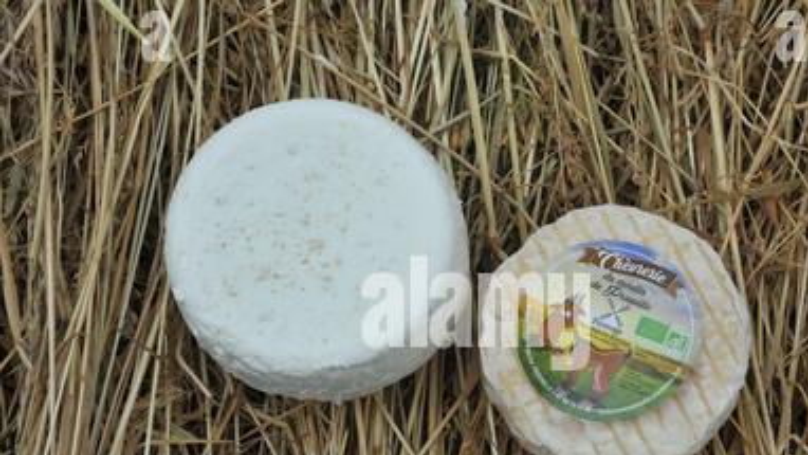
Prompt: please estimate depth for the surface at [773, 371]
Tell me briefly.
Response: Looks like 774 mm.

Prompt: Where along the depth axis is the white round cheese at [309, 246], counting from the camera? Tell me briefly.
Response: It's about 731 mm away.

Prompt: What's the camera depth reading for the cheese label at [608, 331]? Tell me briefly.
Response: It's about 754 mm away.

Prompt: what is distance between the cheese label at [608, 331] and the white round cheese at [309, 246]
Tell me briefly.
Response: That's roughly 117 mm.

Prompt: What distance is there between the surface at [225, 278] and the surface at [684, 430]? Tell me briefly.
Response: Around 178 mm.

